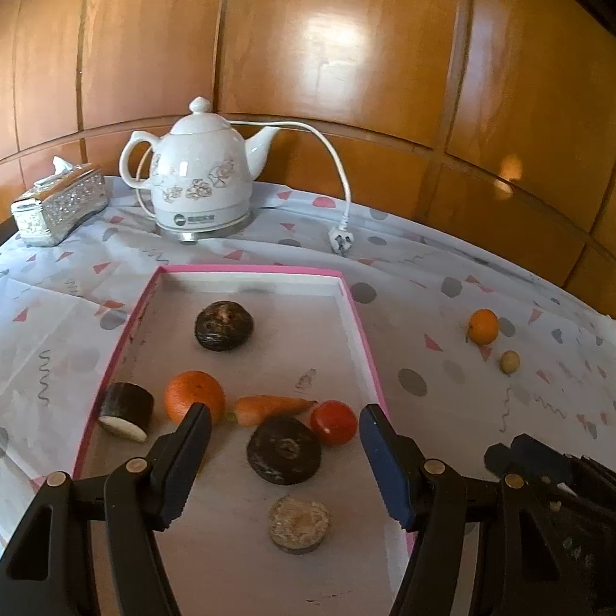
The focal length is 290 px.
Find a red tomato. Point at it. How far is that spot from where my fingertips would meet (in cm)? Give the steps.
Where the fingertips would meet: pixel (283, 405), depth ≈ 13.1 cm
Red tomato: pixel (334, 421), depth ≈ 17.3 cm
Forward = object depth − fingertip depth = 17.3 − 13.1 = 4.2 cm
Right of the fingertips ≈ 3.2 cm
Down from the fingertips ≈ 2.2 cm
Total distance = √(forward² + right² + down²) = √(4.2² + 3.2² + 2.2²) = 5.7 cm
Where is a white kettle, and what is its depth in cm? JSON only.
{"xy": [203, 184], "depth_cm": 32.2}
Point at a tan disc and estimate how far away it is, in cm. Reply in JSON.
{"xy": [298, 523], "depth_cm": 12.5}
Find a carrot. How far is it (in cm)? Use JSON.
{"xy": [273, 408], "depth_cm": 18.3}
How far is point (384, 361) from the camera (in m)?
0.24
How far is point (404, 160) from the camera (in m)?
0.39
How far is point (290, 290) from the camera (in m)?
0.29
